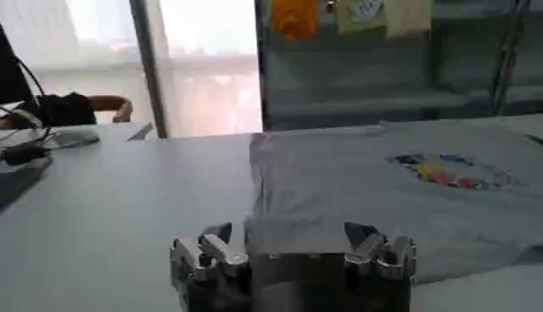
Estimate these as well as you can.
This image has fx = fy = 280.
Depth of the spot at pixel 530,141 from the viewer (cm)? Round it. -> 56 cm
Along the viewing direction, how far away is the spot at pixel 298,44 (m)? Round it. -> 1.48 m
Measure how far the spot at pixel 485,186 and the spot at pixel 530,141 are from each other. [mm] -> 266 mm
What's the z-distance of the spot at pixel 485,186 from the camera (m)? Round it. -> 0.40 m
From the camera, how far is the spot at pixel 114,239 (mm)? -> 343 mm
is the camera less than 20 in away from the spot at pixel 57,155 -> no
